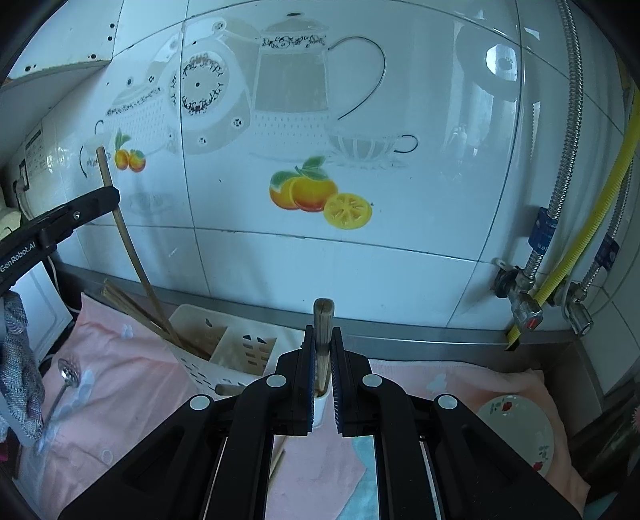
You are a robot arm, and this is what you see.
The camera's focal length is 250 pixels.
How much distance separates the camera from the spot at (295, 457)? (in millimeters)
Approx. 253mm
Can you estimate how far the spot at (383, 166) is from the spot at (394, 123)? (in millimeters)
Approx. 41mm
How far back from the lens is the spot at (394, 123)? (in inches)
Approx. 6.8in
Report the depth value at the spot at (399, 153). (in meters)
Approx. 0.189m
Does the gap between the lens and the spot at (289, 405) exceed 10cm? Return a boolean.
False
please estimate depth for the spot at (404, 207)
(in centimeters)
Approx. 21.8cm
